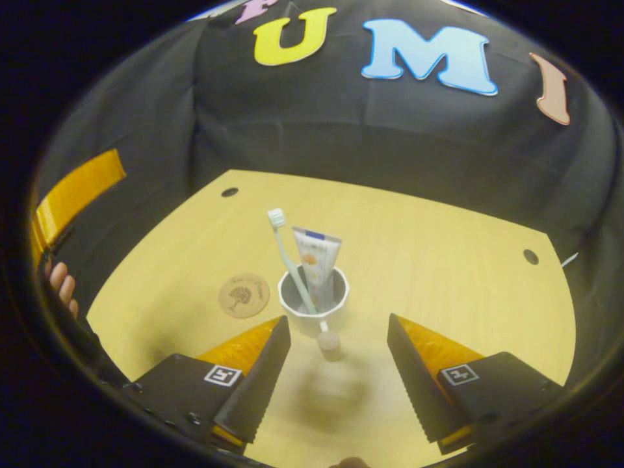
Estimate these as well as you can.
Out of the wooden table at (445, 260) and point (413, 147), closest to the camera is the wooden table at (445, 260).
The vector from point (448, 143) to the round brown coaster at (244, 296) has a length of 625 mm.
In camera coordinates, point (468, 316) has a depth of 229 mm.
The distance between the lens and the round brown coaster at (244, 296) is 308 mm.
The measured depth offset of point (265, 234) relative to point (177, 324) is 159 mm.
